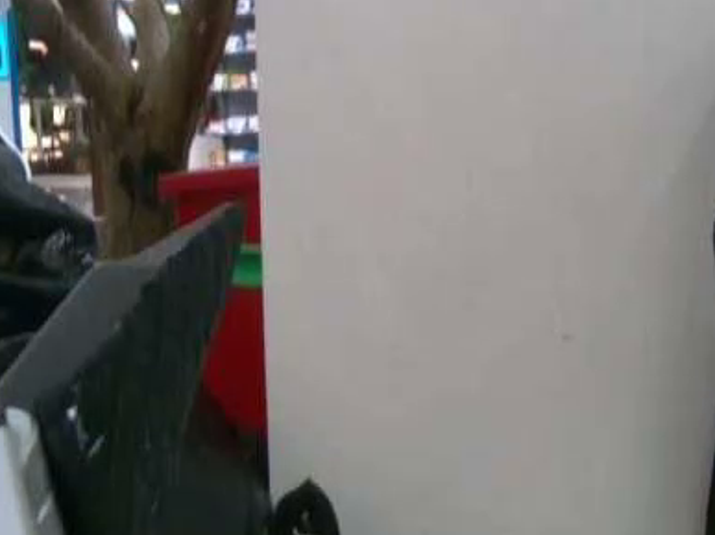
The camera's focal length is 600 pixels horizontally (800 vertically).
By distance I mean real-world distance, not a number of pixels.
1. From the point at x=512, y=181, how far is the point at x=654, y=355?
16.0 cm
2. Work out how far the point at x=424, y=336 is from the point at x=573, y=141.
17.9 cm
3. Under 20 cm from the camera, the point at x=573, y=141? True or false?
False
